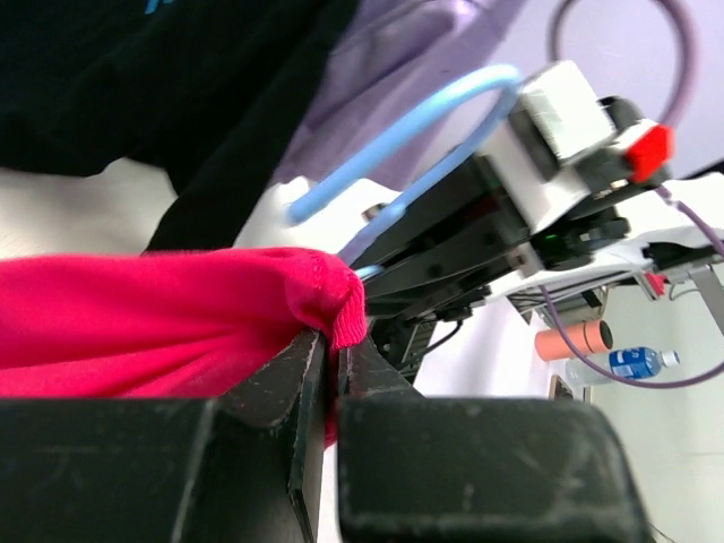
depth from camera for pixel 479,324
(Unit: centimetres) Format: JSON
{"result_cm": 82.5}

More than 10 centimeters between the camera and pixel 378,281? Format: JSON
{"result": true}

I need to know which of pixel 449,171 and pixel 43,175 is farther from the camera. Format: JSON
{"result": "pixel 43,175"}

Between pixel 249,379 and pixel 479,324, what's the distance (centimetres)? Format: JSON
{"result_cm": 78.0}

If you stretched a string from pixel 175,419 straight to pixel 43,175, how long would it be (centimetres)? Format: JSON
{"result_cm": 47.4}

